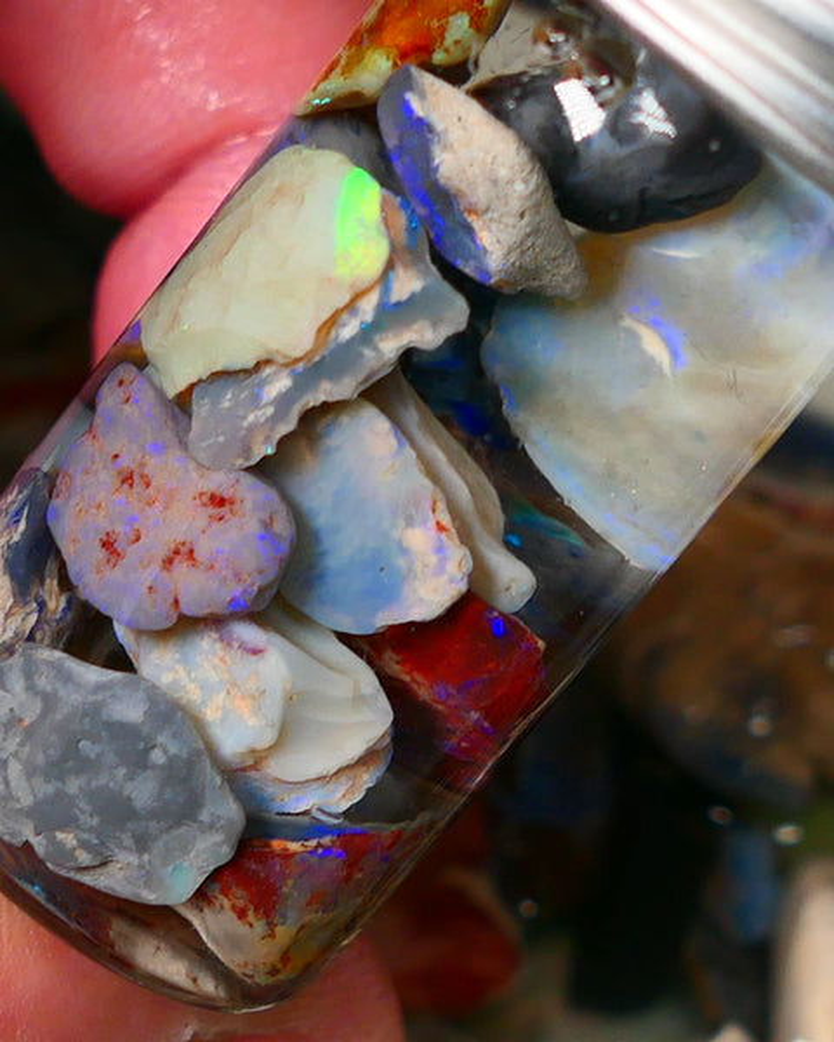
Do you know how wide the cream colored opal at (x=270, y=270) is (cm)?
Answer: I'd say 0.8 centimetres.
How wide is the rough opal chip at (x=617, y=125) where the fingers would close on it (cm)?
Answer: I'd put it at 0.9 centimetres.
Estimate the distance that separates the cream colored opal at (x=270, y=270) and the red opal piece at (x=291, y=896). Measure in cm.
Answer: About 3.4 centimetres, straight-line.
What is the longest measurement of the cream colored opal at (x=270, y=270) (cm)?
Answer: It's 1.4 centimetres long.
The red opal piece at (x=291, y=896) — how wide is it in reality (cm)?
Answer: Best guess: 0.7 centimetres.
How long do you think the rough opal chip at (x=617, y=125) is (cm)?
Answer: My estimate is 1.3 centimetres.
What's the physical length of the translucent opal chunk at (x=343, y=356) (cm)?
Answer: close to 1.4 centimetres
